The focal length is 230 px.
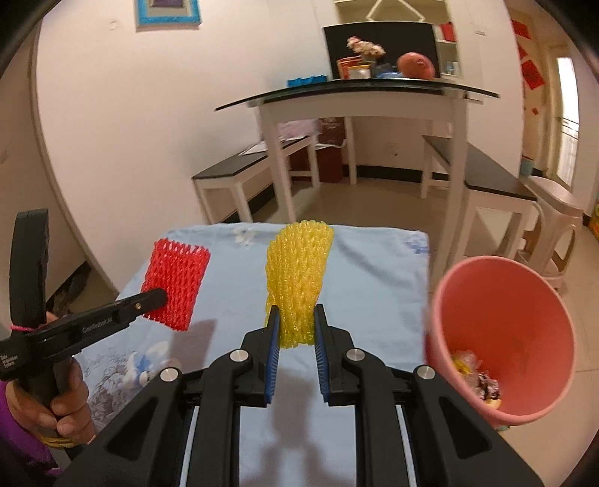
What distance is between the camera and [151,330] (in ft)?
0.918

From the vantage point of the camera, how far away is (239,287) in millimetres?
329

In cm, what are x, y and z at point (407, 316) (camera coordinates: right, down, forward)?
(12.3, 7.0, 23.2)

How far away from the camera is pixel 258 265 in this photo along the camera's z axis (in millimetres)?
359

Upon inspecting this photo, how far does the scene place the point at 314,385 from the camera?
0.198 m

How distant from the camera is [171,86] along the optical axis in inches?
31.04

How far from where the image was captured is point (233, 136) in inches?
49.95

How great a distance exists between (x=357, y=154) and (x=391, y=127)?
0.377 m

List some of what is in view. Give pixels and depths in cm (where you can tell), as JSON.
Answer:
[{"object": "table", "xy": [374, 285], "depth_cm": 28.1}, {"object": "yellow foam net", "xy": [300, 270]}, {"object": "pink bin", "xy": [502, 337]}]

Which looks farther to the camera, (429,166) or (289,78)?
(289,78)

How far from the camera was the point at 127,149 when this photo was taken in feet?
2.342

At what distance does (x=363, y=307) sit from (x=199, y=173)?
3.753 feet

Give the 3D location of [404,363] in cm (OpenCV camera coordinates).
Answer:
(10.4, 10.7, 19.0)

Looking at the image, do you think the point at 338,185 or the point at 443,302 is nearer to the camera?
the point at 443,302

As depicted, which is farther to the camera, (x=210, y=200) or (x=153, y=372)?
(x=210, y=200)

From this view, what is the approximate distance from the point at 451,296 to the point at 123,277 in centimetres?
113.8

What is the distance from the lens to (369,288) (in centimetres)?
28.0

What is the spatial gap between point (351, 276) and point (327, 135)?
1.586m
